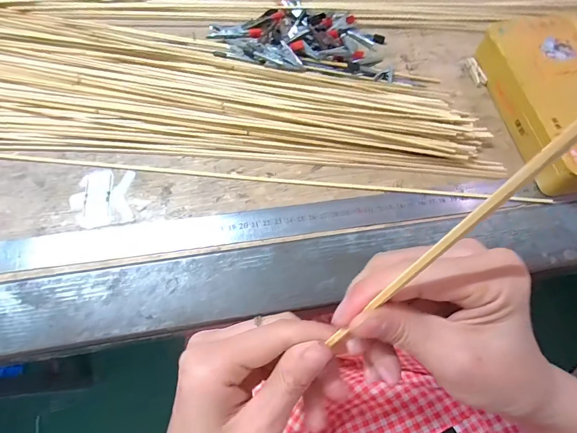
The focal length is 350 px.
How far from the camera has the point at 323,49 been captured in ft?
1.194

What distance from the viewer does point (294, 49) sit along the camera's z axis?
35.7cm

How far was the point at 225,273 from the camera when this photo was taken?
0.929 ft

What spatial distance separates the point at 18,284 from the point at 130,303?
9.1 cm

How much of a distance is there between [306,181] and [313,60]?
13.9cm

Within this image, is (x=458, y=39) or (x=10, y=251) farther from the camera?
(x=458, y=39)

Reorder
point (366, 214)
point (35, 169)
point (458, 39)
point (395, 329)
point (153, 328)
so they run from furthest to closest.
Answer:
point (458, 39) > point (35, 169) > point (366, 214) > point (153, 328) > point (395, 329)

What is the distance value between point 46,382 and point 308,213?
2.688ft

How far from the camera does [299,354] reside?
0.168 metres

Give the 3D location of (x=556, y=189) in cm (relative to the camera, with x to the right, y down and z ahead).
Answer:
(23.6, -2.4, 28.9)

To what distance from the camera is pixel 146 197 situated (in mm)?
317

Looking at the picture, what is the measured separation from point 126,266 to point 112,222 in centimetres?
4.6

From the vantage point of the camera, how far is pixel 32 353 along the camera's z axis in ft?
0.882

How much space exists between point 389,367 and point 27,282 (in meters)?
0.284

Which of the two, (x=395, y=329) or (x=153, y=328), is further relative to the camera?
(x=153, y=328)

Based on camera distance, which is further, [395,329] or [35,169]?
[35,169]

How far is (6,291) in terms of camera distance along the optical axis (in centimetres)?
28.5

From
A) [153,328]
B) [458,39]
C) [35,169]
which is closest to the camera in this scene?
[153,328]

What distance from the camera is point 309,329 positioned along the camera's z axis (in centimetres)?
17.7

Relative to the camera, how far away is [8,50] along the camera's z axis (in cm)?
36.1

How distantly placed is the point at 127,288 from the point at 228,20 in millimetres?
306

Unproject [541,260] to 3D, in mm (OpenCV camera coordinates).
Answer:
(218, 38, 284)

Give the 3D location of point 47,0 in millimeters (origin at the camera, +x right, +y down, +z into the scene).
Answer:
(-269, -241, 406)
